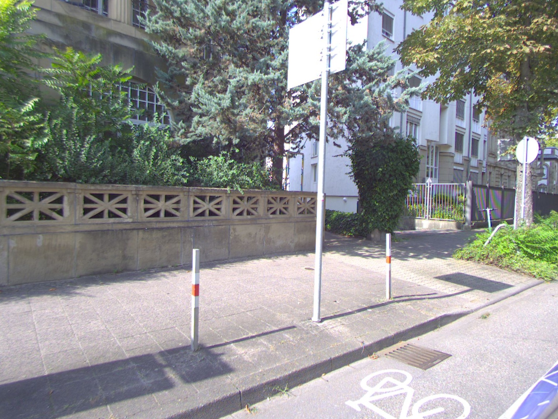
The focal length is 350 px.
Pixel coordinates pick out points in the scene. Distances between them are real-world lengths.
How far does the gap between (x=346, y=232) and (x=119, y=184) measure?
780 centimetres

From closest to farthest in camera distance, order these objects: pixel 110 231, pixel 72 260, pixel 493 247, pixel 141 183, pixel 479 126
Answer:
1. pixel 72 260
2. pixel 110 231
3. pixel 141 183
4. pixel 493 247
5. pixel 479 126

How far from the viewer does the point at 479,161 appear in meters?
33.5

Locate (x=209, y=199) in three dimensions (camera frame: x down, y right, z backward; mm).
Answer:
(-191, -1426, -7231)

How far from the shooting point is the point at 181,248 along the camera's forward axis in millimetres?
6341

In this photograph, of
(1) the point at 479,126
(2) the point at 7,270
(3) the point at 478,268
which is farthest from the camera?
(1) the point at 479,126

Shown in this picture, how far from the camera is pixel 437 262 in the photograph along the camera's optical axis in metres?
7.99

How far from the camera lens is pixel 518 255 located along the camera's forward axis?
802 centimetres

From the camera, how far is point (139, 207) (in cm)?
584

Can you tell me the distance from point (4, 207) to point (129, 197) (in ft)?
5.47

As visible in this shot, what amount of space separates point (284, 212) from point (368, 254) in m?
2.23

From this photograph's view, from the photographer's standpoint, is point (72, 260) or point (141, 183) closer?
point (72, 260)

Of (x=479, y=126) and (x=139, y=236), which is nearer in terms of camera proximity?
(x=139, y=236)

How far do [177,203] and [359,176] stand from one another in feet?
21.9

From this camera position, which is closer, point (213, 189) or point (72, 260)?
point (72, 260)

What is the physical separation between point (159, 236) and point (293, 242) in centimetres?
332

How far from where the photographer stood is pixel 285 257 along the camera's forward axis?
762cm

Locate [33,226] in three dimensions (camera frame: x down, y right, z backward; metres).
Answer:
(0.23, -3.41, -4.82)

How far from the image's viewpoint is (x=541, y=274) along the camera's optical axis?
7388 millimetres

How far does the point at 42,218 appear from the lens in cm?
545

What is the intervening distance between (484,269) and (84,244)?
301 inches

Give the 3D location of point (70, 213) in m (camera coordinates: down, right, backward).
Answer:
(0.06, -3.08, -5.13)

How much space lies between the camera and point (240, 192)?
7229 mm
